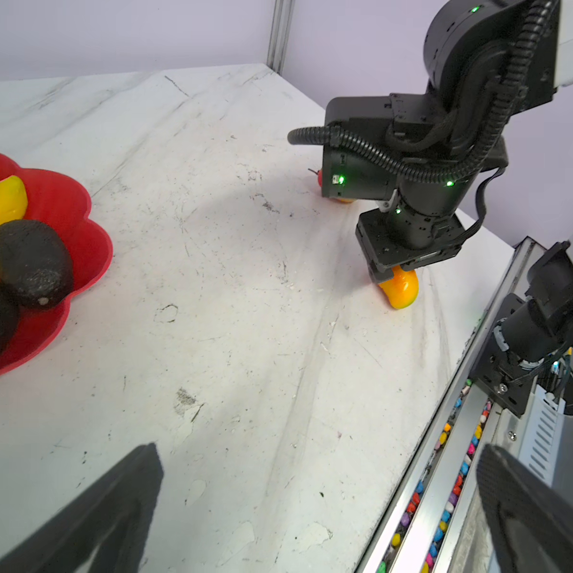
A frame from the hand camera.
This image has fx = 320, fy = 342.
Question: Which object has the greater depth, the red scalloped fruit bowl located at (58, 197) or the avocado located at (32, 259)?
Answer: The red scalloped fruit bowl

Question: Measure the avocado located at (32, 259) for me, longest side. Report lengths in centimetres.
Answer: 8.1 cm

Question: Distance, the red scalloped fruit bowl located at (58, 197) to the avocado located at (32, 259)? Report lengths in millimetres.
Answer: 99 mm

